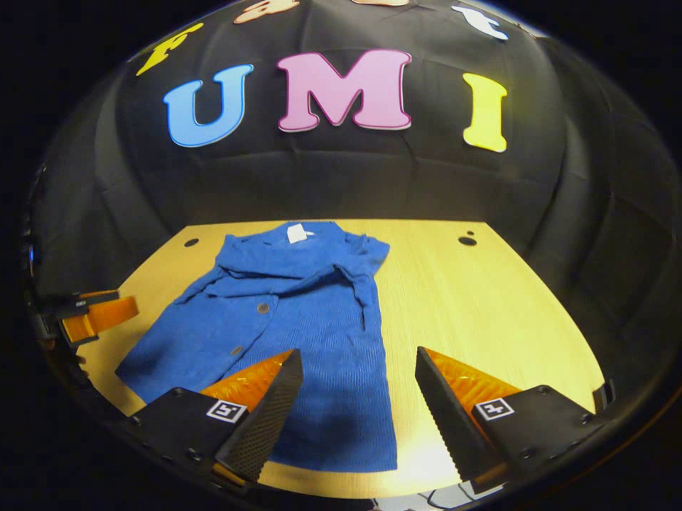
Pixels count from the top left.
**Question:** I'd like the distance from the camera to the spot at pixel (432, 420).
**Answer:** 0.186 m

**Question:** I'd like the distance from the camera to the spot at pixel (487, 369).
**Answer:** 0.235 m

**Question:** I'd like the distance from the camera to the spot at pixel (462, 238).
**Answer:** 0.576 m

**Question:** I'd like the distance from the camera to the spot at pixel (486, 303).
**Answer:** 0.353 m

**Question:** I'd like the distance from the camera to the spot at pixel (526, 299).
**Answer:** 0.342 m

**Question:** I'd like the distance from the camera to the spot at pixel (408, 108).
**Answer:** 0.458 m

